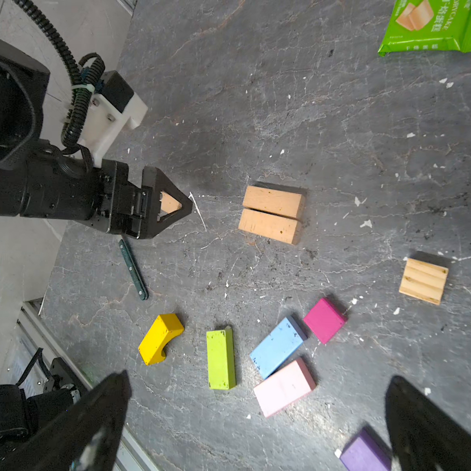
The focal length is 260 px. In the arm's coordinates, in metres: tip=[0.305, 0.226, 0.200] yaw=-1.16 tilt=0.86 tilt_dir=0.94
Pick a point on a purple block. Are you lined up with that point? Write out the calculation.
Purple block: at (367, 455)
Where the gripper would land if it went straight down: (352, 335)
Error right in the image ≈ 0.008 m
Error up in the image ≈ -0.086 m
Image right, in the arm's axes = (cos(yaw), sin(yaw)) = (cos(-1.16), sin(-1.16)) = (0.399, -0.917)
Image up, in the arm's axes = (-sin(yaw), cos(yaw)) = (0.917, 0.399)
Move = error right × image right + error up × image up = 0.008 × (0.399, -0.917) + (-0.086) × (0.917, 0.399) = (-0.076, -0.042) m
Target = tip + move = (0.305, 0.226) + (-0.076, -0.042) = (0.229, 0.184) m
Distance to move = √((-0.076)² + (-0.042)²) = 0.087 m
Lined up (within 0.02 m)? 0.087 ≥ 0.02, so no
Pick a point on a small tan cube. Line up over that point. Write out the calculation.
Small tan cube: at (422, 283)
Where the gripper would land if it went straight down: (352, 335)
Error right in the image ≈ 0.064 m
Error up in the image ≈ 0.043 m
Image right, in the arm's axes = (cos(yaw), sin(yaw)) = (cos(-1.16), sin(-1.16)) = (0.399, -0.917)
Image up, in the arm's axes = (-sin(yaw), cos(yaw)) = (0.917, 0.399)
Move = error right × image right + error up × image up = 0.064 × (0.399, -0.917) + 0.043 × (0.917, 0.399) = (0.065, -0.042) m
Target = tip + move = (0.305, 0.226) + (0.065, -0.042) = (0.370, 0.184) m
Distance to move = √(0.065² + (-0.042)²) = 0.077 m
Lined up already (within 0.02 m)? 0.077 ≥ 0.02, so no
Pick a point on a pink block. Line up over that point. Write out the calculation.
Pink block: at (289, 385)
Where the gripper would land if it went straight down: (352, 335)
Error right in the image ≈ -0.061 m
Error up in the image ≈ -0.044 m
Image right, in the arm's axes = (cos(yaw), sin(yaw)) = (cos(-1.16), sin(-1.16)) = (0.399, -0.917)
Image up, in the arm's axes = (-sin(yaw), cos(yaw)) = (0.917, 0.399)
Move = error right × image right + error up × image up = -0.061 × (0.399, -0.917) + (-0.044) × (0.917, 0.399) = (-0.065, 0.038) m
Target = tip + move = (0.305, 0.226) + (-0.065, 0.038) = (0.240, 0.264) m
Distance to move = √((-0.065)² + 0.038²) = 0.075 m
Lined up already (within 0.02 m)? 0.075 ≥ 0.02, so no
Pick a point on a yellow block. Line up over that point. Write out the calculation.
Yellow block: at (166, 329)
Where the gripper would land if it went straight down: (352, 335)
Error right in the image ≈ -0.225 m
Error up in the image ≈ 0.000 m
Image right, in the arm's axes = (cos(yaw), sin(yaw)) = (cos(-1.16), sin(-1.16)) = (0.399, -0.917)
Image up, in the arm's axes = (-sin(yaw), cos(yaw)) = (0.917, 0.399)
Move = error right × image right + error up × image up = -0.225 × (0.399, -0.917) + 0.000 × (0.917, 0.399) = (-0.090, 0.206) m
Target = tip + move = (0.305, 0.226) + (-0.090, 0.206) = (0.215, 0.432) m
Distance to move = √((-0.090)² + 0.206²) = 0.225 m
Lined up already (within 0.02 m)? 0.225 ≥ 0.02, so no
